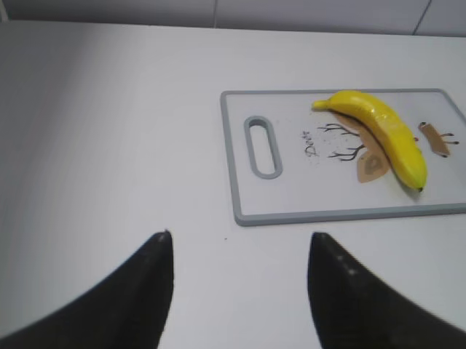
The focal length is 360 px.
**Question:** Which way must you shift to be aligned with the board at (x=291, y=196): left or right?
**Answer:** Right, that's it.

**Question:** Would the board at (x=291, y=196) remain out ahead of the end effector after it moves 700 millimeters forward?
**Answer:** no

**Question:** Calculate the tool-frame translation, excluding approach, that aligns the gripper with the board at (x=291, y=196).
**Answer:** Move the gripper 63 millimeters to the right and 111 millimeters down.

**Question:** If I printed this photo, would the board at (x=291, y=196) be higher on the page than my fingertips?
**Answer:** Yes.

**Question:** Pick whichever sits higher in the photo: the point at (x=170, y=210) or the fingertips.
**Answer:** In the photo, the point at (x=170, y=210) appears higher than the fingertips.

